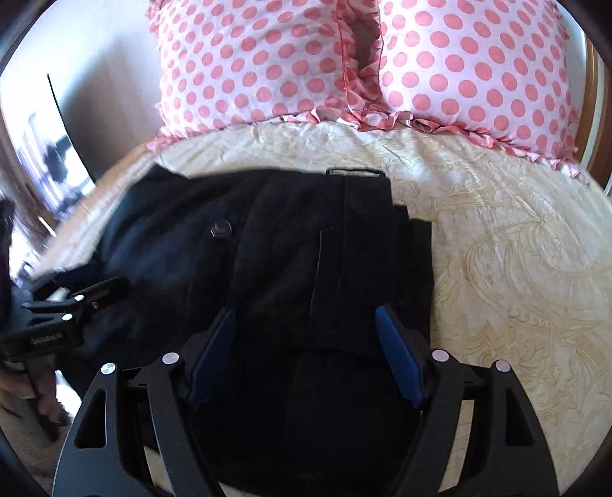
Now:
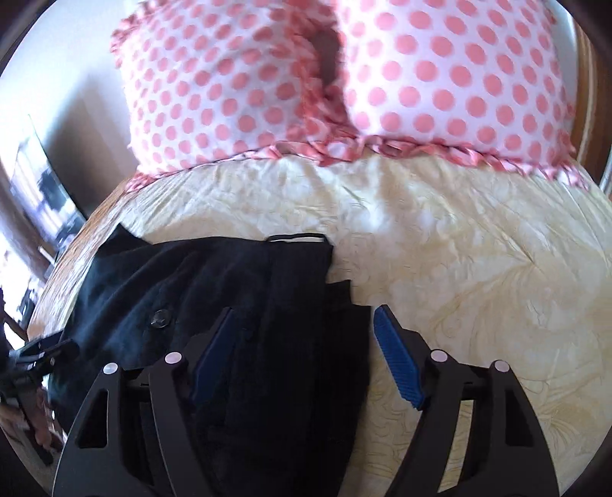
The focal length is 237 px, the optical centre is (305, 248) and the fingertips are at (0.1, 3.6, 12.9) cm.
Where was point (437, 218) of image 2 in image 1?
[465, 177]
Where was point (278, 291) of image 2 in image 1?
[349, 207]
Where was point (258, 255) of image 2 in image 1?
[322, 180]
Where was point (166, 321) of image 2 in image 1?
[229, 231]
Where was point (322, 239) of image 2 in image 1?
[379, 174]
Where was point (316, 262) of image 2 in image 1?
[381, 188]
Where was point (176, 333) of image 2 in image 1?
[244, 241]
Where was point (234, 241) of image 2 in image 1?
[291, 172]
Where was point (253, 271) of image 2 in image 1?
[323, 190]
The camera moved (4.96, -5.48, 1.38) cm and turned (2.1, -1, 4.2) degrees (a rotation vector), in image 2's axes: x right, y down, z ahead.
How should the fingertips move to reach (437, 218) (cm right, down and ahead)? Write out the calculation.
In image 1: (465, 177)
Lens distortion: too large to triangulate
Depth by eye ≈ 19.2 cm
Right of the camera ≈ 12.2 cm
Down from the camera ≈ -2.7 cm
From the fingertips = (right, down, depth) − fingertips = (12.2, -2.7, 19.2) − (0.1, 3.6, 12.9) = (12.1, -6.3, 6.3) cm
Between the fingers? no
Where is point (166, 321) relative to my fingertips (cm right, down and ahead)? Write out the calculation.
In image 1: (229, 231)
Lens distortion: too large to triangulate
Depth by eye ≈ 14.4 cm
Right of the camera ≈ -10.0 cm
Down from the camera ≈ 5.3 cm
From the fingertips = (right, down, depth) − fingertips = (-10.0, 5.3, 14.4) − (0.1, 3.6, 12.9) = (-10.1, 1.7, 1.5) cm
Between the fingers? no
